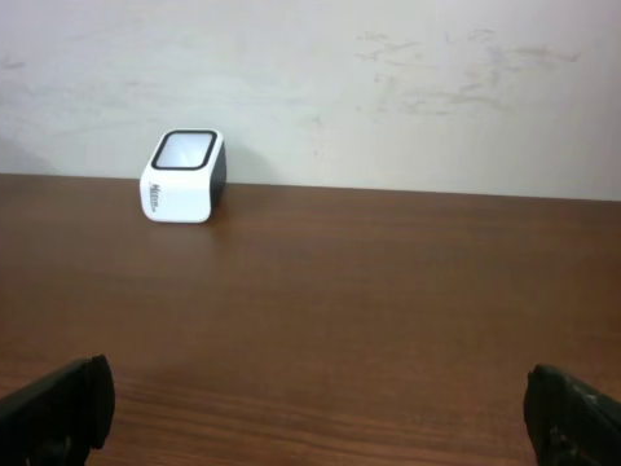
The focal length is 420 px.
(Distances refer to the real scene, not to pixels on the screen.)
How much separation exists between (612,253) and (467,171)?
206 mm

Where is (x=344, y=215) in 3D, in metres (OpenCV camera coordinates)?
(0.045, -0.023, 0.556)

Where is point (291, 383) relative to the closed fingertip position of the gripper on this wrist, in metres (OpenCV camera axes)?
(-0.013, 0.078, 0.218)

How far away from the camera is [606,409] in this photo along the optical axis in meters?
0.071

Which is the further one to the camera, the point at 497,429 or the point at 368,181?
the point at 368,181

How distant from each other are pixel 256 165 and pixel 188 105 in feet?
0.430

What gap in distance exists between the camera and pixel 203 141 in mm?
570

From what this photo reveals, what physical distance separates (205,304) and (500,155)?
0.445 meters

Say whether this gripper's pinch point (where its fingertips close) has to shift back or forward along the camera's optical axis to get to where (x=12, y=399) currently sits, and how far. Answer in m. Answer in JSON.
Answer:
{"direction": "back", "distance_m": 0.022}

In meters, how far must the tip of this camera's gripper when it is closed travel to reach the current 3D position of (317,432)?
0.206

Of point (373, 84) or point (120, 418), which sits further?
point (373, 84)

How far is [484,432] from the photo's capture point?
0.275m

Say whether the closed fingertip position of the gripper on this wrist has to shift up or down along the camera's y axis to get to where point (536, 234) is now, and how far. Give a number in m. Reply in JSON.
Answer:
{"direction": "up", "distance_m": 0.032}

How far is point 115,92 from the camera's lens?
618 mm

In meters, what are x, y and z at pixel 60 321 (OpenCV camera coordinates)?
(-0.227, 0.080, 0.377)

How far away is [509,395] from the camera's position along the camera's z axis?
0.302 metres

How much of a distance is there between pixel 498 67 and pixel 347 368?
1.415 ft

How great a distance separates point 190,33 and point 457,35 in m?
0.349

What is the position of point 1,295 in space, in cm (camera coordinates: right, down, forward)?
(-30.6, 6.2, 41.1)

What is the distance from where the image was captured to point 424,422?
0.283 m

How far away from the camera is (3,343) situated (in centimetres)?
35.3

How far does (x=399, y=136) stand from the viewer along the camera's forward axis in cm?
59.0

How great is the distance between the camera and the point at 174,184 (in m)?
0.517

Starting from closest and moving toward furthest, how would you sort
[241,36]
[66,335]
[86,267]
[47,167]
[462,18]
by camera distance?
[66,335] → [86,267] → [462,18] → [241,36] → [47,167]

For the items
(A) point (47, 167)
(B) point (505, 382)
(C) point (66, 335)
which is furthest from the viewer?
(A) point (47, 167)

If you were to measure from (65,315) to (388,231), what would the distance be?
1.176 ft

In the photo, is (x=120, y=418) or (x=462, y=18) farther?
(x=462, y=18)
